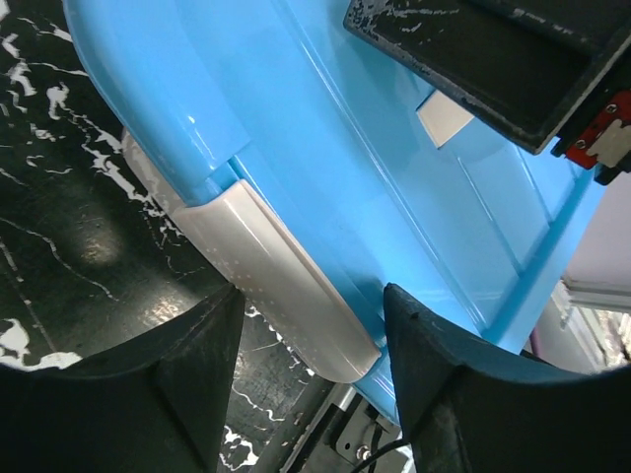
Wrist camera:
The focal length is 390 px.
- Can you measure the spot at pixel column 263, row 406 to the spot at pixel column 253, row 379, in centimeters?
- Approx. 2.6 centimeters
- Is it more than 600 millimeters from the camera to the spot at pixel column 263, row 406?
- No
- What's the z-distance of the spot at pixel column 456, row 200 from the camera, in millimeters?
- Approx. 174 millimeters
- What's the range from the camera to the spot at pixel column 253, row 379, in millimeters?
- Approx. 314 millimeters
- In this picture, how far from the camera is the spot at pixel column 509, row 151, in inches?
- Approx. 7.8 inches
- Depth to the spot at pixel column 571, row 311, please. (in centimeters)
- Approx. 60.3 centimeters
